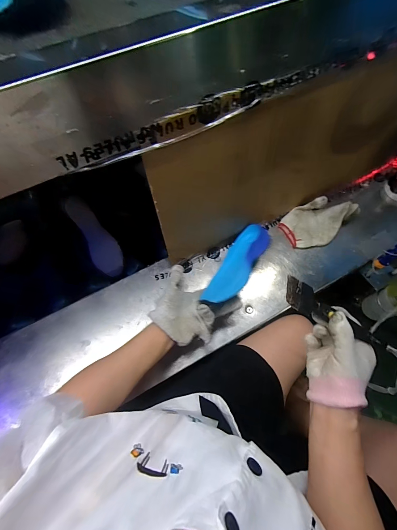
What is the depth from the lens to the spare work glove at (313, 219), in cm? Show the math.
Edge pixels: (294, 248), (355, 203)
Actual size across the view ≈ 18.0 cm
Size in the image = √((355 − 294)² + (248 − 203)²) = 76 px
Focal length ≈ 250 px
Distance = focal length × actual size ÷ size in the image = 250 × 18.0 ÷ 76 = 59.2 cm
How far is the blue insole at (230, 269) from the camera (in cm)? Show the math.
Edge pixels: (262, 226), (213, 304)
Actual size across the view ≈ 18.7 cm
Size in the image = √((262 − 213)² + (304 − 226)²) = 92 px
Distance = focal length × actual size ÷ size in the image = 250 × 18.7 ÷ 92 = 50.8 cm
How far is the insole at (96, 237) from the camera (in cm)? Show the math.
Edge pixels: (74, 196), (117, 276)
Actual size across the view ≈ 22.0 cm
Size in the image = √((117 − 74)² + (276 − 196)²) = 91 px
Distance = focal length × actual size ÷ size in the image = 250 × 22.0 ÷ 91 = 60.4 cm
